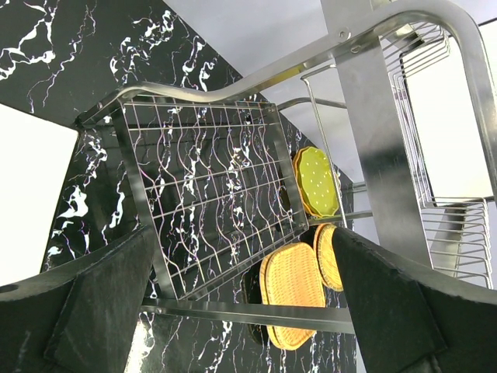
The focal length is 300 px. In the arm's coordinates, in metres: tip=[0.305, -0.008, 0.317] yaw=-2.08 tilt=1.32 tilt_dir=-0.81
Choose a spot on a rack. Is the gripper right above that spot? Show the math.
Rack: at (365, 27)
Going straight down, the gripper lands at: (41, 258)
Gap right in the image ≈ 0.041 m
Gap up in the image ≈ 0.120 m
Image right, in the arm's axes = (cos(yaw), sin(yaw)) = (cos(-2.08), sin(-2.08)) = (-0.487, -0.873)
Image up, in the arm's axes = (-sin(yaw), cos(yaw)) = (0.873, -0.487)
Move = gap right × image right + gap up × image up = 0.041 × (-0.487, -0.873) + 0.120 × (0.873, -0.487) = (0.085, -0.094) m
New position = tip + move = (0.305, -0.008) + (0.085, -0.094) = (0.390, -0.102) m
Distance to move = √(0.085² + (-0.094)²) = 0.127 m
Lined up (within 0.02 m)? 0.127 ≥ 0.02, so no
